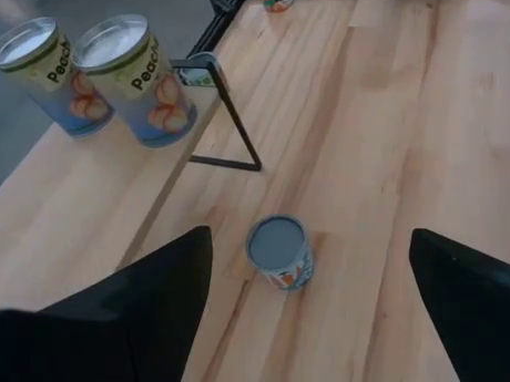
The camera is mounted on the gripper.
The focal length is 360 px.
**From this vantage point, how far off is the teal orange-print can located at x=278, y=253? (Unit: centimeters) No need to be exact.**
roughly 36 cm

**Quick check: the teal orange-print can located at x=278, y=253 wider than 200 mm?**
no

